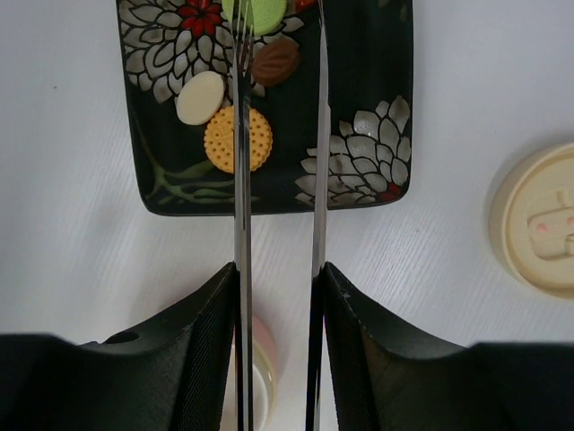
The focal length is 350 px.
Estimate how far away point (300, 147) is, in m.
0.255
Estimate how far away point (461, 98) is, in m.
0.251
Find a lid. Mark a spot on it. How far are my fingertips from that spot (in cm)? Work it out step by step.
Where the fingertips would meet: at (278, 266), depth ≈ 14.9 cm
Lid: at (533, 206), depth ≈ 25.7 cm
Ahead = object depth - fingertip depth = 25.7 - 14.9 = 10.8 cm
Right of the fingertips ≈ 18.6 cm
Down from the fingertips ≈ -2.9 cm
Distance = sqrt(ahead^2 + right^2 + down^2) = sqrt(10.8^2 + 18.6^2 + (-2.9)^2) = 21.7 cm
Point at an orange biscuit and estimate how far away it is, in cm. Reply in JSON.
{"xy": [218, 139], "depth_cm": 24.6}
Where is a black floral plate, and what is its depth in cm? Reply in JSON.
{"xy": [174, 39], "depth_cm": 24.6}
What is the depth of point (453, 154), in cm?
25.8
